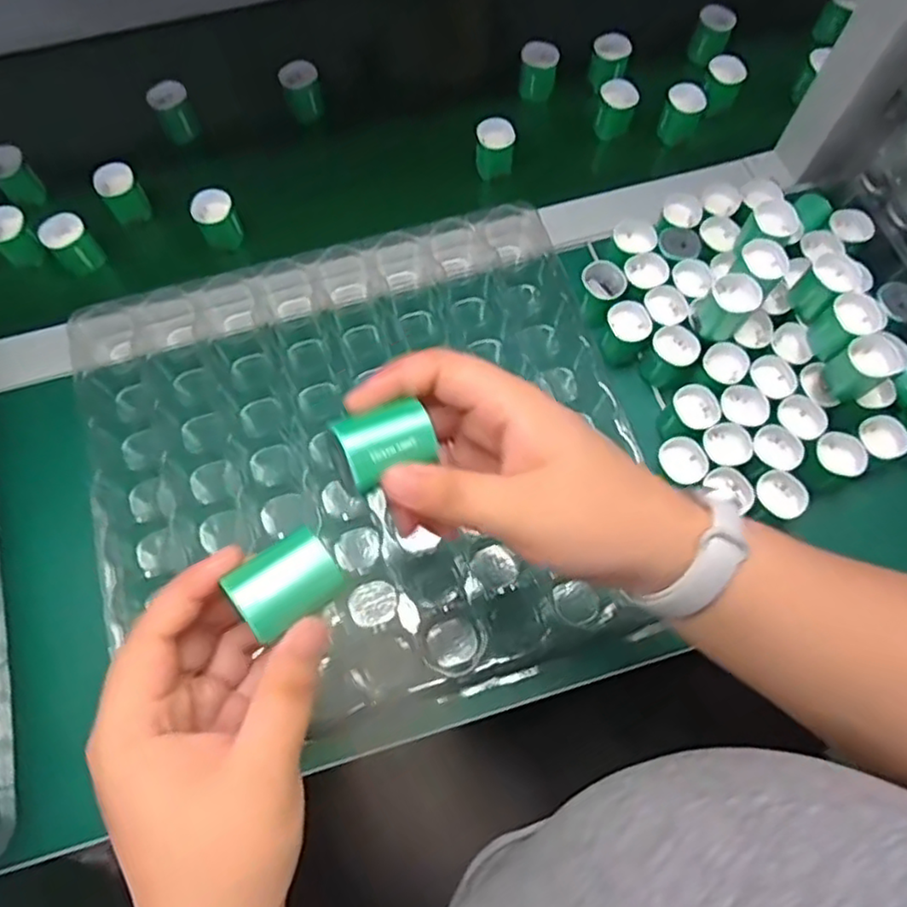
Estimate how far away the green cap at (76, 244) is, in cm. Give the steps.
Edge pixels: (50, 216), (90, 273)
Real size ≈ 5.2 cm
Size in the image = √((90 - 50)² + (273 - 216)²) = 70 px
Focal length ≈ 670 px
Distance = focal length × real size / size in the image = 670 × 5.2 / 70 = 49.8 cm
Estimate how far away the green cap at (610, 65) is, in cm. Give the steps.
Edge pixels: (607, 32), (597, 92)
Real size ≈ 5.1 cm
Size in the image = √((607 - 597)² + (92 - 32)²) = 61 px
Distance = focal length × real size / size in the image = 670 × 5.1 / 61 = 56.0 cm
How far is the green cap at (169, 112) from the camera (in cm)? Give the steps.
Edge pixels: (159, 82), (193, 142)
Real size ≈ 5.6 cm
Size in the image = √((193 - 159)² + (142 - 82)²) = 69 px
Distance = focal length × real size / size in the image = 670 × 5.6 / 69 = 54.4 cm
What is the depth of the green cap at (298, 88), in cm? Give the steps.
Edge pixels: (292, 61), (314, 122)
Real size ≈ 5.4 cm
Size in the image = √((314 - 292)² + (122 - 61)²) = 65 px
Distance = focal length × real size / size in the image = 670 × 5.4 / 65 = 55.7 cm
